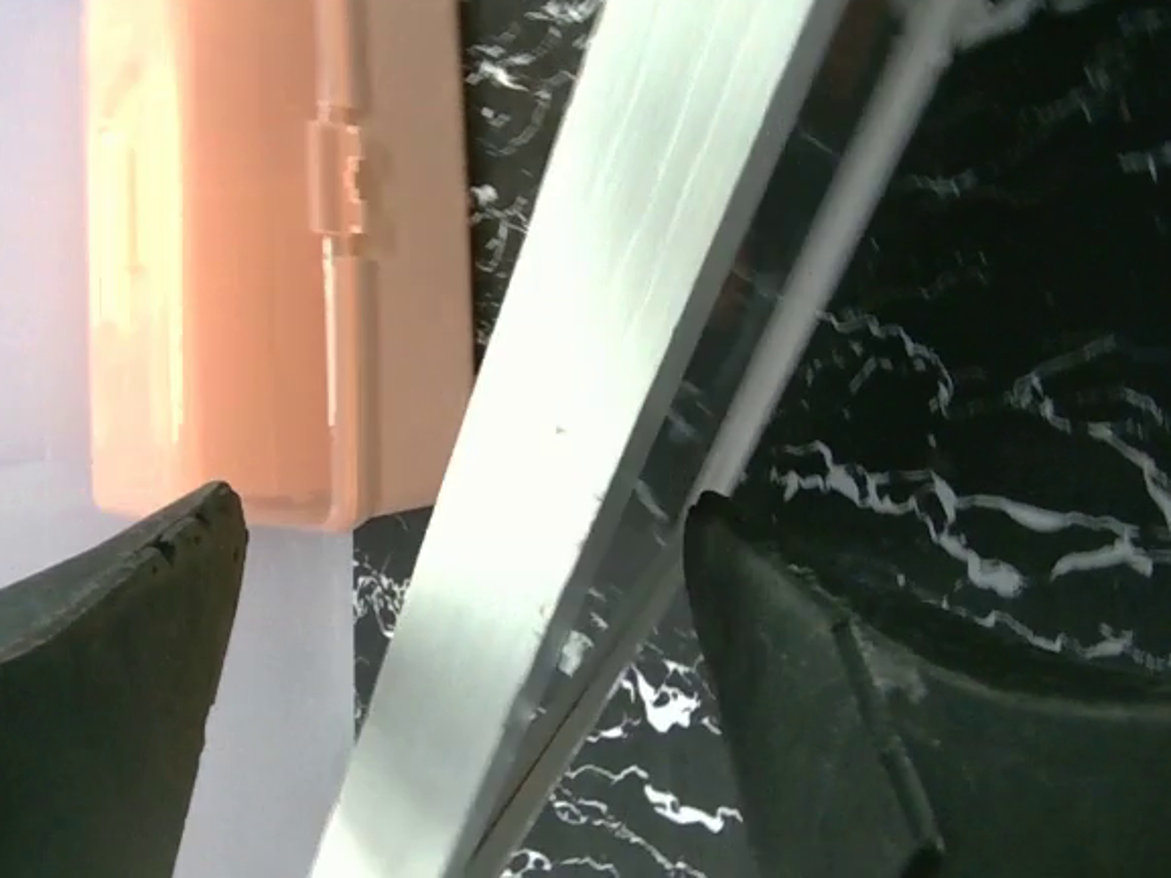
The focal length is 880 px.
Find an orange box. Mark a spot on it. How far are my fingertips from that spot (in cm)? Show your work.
Where the fingertips would meet: pixel (461, 504), depth ≈ 14.9 cm
Orange box: pixel (272, 51), depth ≈ 52.3 cm
Forward = object depth − fingertip depth = 52.3 − 14.9 = 37.4 cm
Right of the fingertips ≈ -11.9 cm
Down from the fingertips ≈ -22.6 cm
Distance = √(forward² + right² + down²) = √(37.4² + (-11.9)² + (-22.6)²) = 45.3 cm
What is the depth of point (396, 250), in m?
0.559
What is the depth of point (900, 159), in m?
0.369
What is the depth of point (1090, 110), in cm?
31.4
